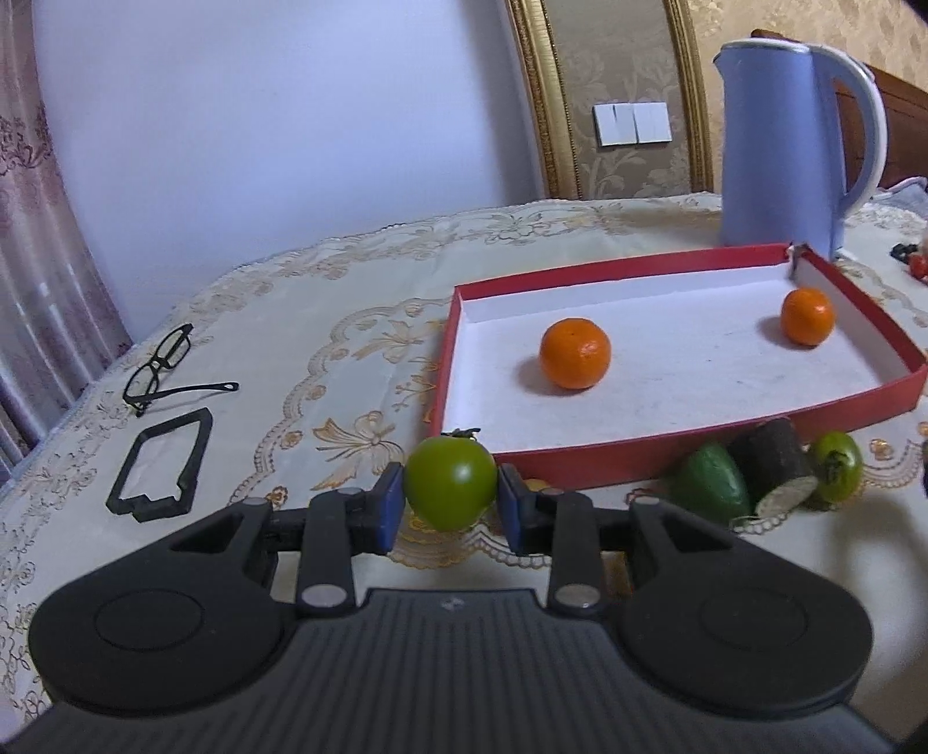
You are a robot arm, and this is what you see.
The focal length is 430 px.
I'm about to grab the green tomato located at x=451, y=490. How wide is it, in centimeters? 3.1cm
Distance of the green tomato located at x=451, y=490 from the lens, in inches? 5.1in
